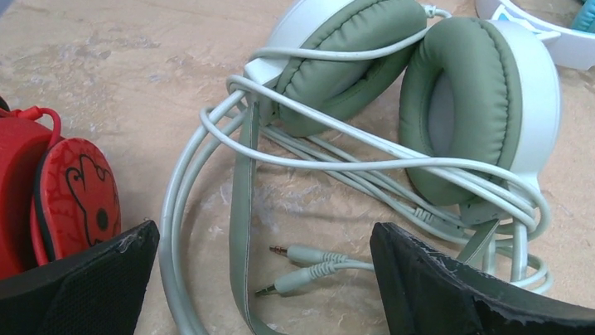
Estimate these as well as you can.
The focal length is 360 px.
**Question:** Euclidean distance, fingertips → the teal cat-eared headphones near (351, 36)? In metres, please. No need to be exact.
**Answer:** 0.10 metres

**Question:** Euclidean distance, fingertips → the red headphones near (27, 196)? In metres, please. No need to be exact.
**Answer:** 0.09 metres

